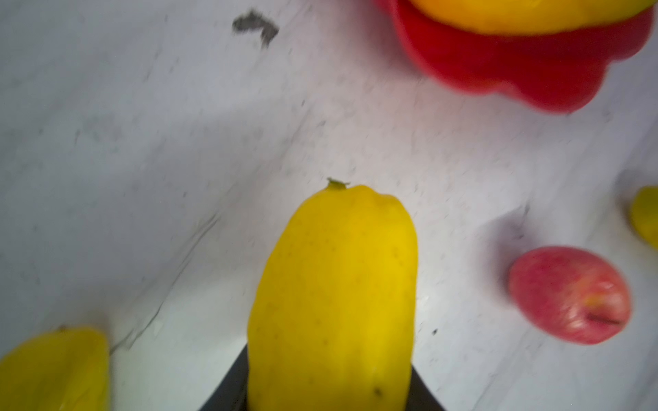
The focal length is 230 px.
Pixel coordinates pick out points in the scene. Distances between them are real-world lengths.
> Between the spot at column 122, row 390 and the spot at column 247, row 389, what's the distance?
0.149 m.
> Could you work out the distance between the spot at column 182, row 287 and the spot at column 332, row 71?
0.179 m.
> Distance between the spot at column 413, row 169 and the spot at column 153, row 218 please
0.189 m.
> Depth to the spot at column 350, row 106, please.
0.177 m.
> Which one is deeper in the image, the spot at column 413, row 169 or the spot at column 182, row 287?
The spot at column 413, row 169.
